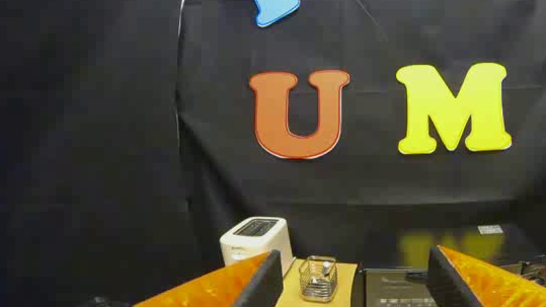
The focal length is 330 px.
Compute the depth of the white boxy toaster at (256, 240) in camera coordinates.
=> Maybe 67.6 cm.
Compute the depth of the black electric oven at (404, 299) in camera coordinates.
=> Maybe 43.8 cm.
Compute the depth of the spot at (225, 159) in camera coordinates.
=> Maybe 99.3 cm.
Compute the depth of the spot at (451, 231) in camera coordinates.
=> Maybe 54.9 cm.
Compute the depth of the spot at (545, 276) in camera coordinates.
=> Maybe 33.4 cm.
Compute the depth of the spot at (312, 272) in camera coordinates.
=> Maybe 67.1 cm.
